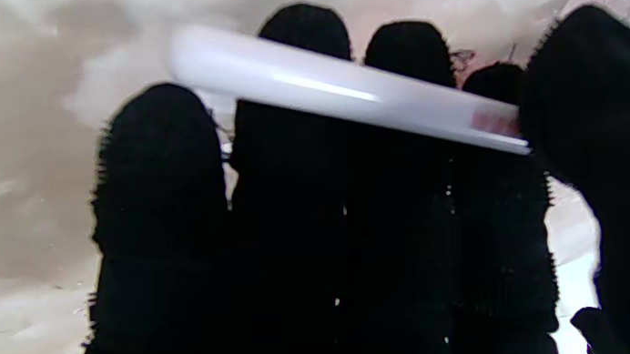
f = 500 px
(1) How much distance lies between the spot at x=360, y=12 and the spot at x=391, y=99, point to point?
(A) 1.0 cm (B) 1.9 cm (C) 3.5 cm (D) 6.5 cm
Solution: D
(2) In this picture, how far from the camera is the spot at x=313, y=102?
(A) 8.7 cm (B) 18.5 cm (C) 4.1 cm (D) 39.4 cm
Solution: A
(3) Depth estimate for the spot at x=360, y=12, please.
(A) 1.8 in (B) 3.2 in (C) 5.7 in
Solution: C
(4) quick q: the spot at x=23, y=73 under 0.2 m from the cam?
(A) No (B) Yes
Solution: B
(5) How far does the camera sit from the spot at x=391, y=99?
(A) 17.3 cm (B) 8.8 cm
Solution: B
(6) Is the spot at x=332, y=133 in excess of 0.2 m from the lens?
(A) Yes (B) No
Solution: B
